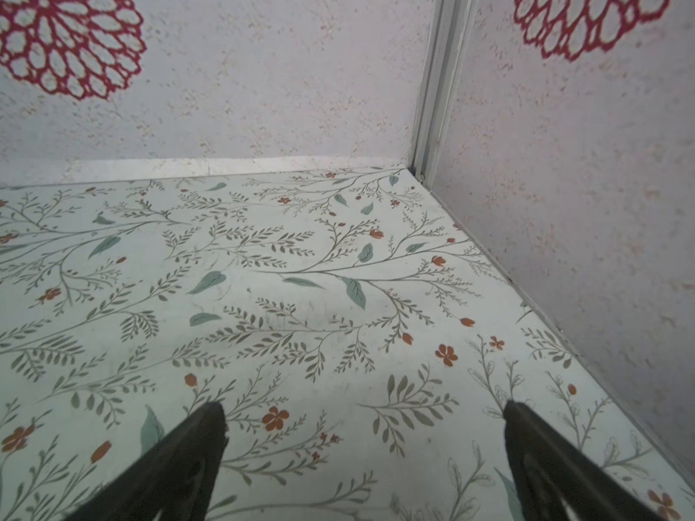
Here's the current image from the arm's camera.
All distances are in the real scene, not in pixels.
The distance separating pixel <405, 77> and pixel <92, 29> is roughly 15.3 in.
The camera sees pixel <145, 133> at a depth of 16.1 in.
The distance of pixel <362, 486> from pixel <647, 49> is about 13.7 in.
